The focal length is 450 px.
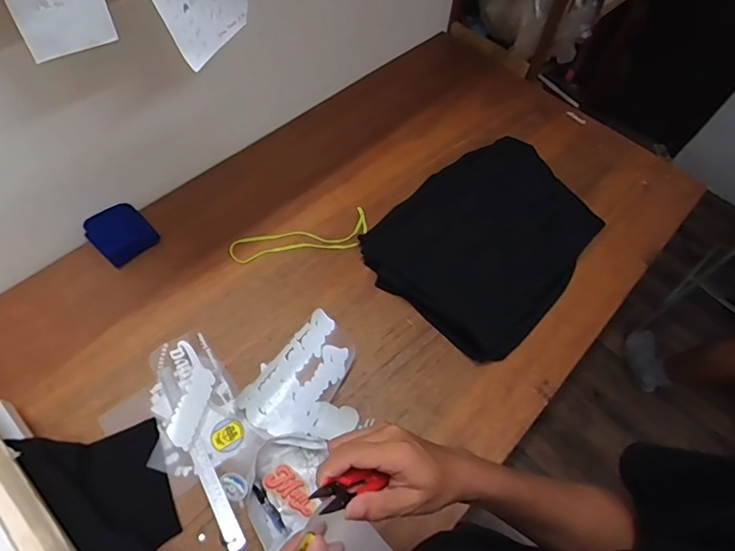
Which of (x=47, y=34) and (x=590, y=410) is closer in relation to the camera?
(x=47, y=34)

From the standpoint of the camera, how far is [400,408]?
2.705 ft

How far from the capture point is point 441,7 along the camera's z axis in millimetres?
1347

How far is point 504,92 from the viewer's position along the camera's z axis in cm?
133.2

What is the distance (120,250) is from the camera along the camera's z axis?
0.929 metres

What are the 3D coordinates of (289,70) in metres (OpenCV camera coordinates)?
(-0.210, -0.554, 1.215)

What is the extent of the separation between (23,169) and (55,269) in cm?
20.7

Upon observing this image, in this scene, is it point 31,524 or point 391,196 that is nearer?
point 31,524

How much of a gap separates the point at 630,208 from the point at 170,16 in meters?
1.050

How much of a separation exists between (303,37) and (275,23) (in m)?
0.107

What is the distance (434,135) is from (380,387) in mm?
701

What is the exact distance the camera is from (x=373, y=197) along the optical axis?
1.061 m

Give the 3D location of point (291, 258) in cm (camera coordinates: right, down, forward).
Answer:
(-16.5, -3.6, 97.8)

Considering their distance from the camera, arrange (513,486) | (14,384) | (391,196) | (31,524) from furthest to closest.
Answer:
(391,196) > (14,384) > (31,524) > (513,486)

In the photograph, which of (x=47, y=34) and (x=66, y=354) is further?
(x=66, y=354)

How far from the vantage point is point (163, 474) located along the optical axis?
2.424 feet

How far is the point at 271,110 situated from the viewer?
1.179 meters

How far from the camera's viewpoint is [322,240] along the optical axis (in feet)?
3.282

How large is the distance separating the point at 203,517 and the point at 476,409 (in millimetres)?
501

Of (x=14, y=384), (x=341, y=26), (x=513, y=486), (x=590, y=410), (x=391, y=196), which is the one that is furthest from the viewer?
(x=590, y=410)

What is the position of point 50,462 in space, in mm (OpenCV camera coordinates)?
(-474, 280, 673)

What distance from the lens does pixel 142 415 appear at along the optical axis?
0.787 metres

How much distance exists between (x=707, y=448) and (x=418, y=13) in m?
1.838
